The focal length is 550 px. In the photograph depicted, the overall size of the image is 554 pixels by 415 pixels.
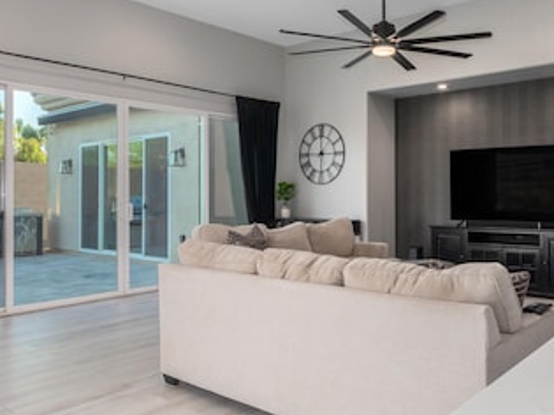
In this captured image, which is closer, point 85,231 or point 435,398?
point 435,398

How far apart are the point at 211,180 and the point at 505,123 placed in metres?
3.78

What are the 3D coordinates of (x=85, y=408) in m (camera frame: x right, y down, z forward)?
(-1.02, 1.10, 3.27)

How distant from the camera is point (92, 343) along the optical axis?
4585 millimetres

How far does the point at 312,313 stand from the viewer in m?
2.69

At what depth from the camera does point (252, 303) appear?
3005mm

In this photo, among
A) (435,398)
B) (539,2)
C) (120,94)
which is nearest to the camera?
(435,398)

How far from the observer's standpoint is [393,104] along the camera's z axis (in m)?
7.48

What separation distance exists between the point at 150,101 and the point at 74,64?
0.93 meters

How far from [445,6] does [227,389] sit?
4.95m

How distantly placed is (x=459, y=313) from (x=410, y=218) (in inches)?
213

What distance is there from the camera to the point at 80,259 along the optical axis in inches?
255

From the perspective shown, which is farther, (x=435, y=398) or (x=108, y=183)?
(x=108, y=183)

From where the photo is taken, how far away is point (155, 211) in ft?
22.8

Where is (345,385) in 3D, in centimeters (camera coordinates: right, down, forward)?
(33, 82, 256)

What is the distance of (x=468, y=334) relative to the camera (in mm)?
2103

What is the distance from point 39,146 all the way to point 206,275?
11.3 feet

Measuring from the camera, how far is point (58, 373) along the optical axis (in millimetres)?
3888

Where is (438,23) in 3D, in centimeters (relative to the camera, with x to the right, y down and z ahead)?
(192, -218, 627)

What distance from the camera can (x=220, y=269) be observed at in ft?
10.8

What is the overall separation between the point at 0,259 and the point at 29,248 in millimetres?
282

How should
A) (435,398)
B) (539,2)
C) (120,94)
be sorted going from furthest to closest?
(120,94) > (539,2) > (435,398)

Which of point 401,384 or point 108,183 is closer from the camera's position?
point 401,384
